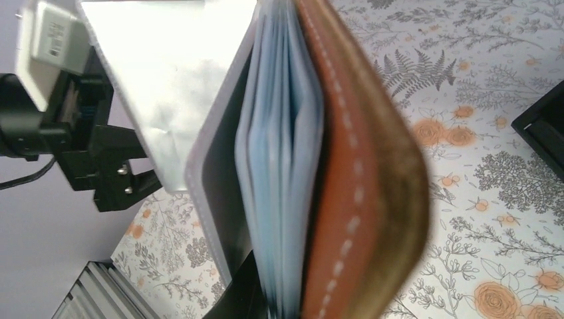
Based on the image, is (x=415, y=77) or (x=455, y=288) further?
(x=415, y=77)

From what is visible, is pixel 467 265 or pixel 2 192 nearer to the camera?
pixel 467 265

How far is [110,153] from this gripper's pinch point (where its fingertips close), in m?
0.140

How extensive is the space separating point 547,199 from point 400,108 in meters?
0.210

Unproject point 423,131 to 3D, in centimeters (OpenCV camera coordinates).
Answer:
(20.3, -4.4, 41.1)

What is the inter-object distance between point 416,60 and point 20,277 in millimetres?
800

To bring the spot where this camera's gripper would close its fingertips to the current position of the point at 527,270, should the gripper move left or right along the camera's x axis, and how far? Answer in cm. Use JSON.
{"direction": "right", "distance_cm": 25.9}

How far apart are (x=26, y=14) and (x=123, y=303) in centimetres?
53.0

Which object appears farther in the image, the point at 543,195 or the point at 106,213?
the point at 106,213

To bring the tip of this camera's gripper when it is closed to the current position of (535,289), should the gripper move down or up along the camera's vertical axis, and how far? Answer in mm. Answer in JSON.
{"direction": "down", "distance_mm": 98}

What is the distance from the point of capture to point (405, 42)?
0.489m

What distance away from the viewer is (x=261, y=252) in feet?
0.201

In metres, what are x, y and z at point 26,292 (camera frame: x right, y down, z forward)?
(-0.486, 0.246, 0.536)

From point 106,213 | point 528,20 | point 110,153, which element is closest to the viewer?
point 110,153

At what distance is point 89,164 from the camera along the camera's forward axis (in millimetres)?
186

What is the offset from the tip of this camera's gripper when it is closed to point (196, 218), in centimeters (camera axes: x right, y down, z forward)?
(-16.4, 7.1, 43.8)

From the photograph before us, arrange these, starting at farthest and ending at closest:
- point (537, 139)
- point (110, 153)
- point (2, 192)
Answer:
1. point (2, 192)
2. point (537, 139)
3. point (110, 153)

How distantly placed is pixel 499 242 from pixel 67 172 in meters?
0.420

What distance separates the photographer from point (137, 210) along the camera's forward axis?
644mm

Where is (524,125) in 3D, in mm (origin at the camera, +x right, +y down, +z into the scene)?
(278, -43, 326)

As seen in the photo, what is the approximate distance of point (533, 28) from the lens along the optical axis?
40.3 cm

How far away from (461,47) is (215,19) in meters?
0.478

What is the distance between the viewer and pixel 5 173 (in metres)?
0.457

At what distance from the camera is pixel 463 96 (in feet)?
1.336

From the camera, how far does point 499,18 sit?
431 mm

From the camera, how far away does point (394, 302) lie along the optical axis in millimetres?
342

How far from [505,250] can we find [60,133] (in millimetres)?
426
